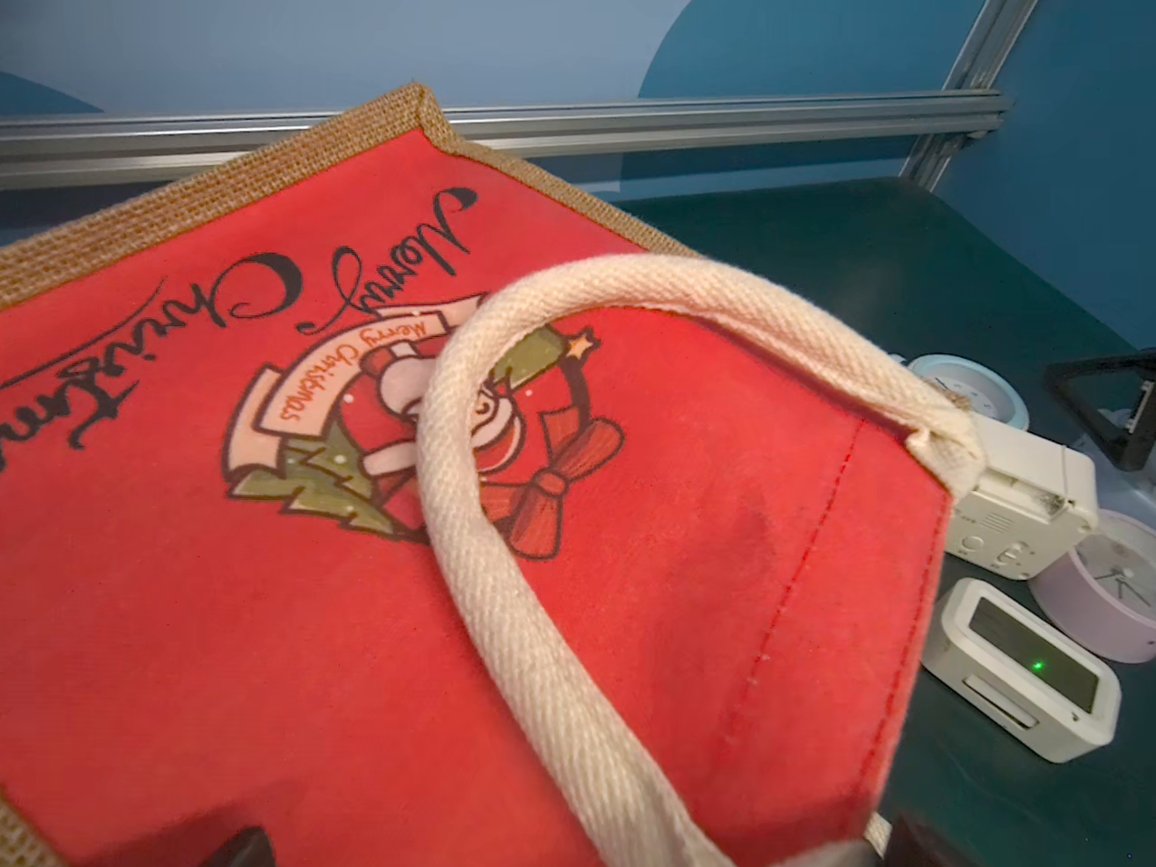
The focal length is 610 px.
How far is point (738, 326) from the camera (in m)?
0.17
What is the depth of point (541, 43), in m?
0.47
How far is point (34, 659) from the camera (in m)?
0.11
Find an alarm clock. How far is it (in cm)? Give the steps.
Position in the image: (1000, 657)
Edge pixels: (991, 719), (1054, 628)
Apparent size = sqrt((1054 - 991)^2 + (719 - 628)^2) = 111 px
True size ≈ 5.6 cm
Depth = focal length * true size / apparent size = 610 * 5.6 / 111 = 30.8 cm
